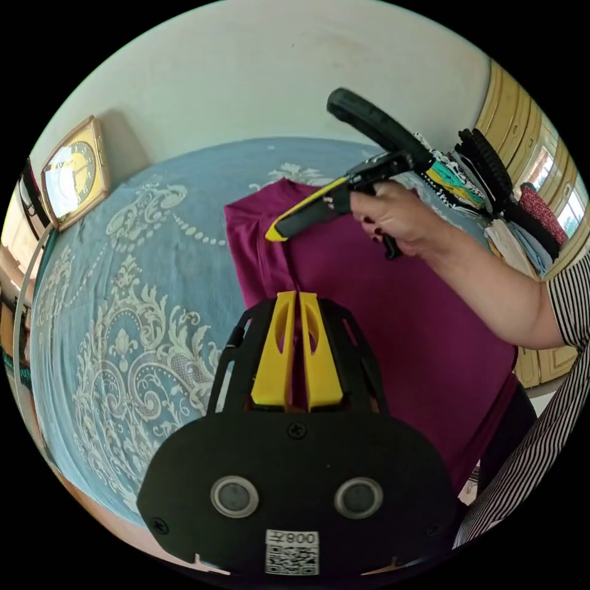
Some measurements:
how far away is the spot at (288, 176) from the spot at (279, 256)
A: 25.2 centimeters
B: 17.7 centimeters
A
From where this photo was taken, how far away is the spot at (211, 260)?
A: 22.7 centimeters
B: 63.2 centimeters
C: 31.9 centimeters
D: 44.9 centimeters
A
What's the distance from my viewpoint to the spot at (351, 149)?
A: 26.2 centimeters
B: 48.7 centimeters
B
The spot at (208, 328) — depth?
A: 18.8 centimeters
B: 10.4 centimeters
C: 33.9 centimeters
A
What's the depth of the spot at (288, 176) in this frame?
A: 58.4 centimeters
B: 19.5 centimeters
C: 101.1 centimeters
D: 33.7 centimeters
D
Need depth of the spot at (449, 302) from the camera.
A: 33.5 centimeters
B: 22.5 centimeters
B
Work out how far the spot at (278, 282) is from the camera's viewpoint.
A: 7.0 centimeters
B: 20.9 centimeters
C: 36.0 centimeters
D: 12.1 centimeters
B
